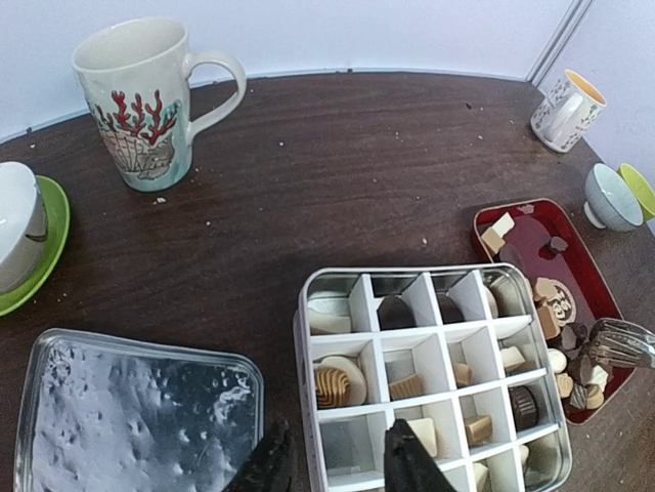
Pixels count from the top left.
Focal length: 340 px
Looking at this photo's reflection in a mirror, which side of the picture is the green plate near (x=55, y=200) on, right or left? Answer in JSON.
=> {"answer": "right"}
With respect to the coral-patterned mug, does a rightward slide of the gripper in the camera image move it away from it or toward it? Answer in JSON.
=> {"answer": "away from it"}
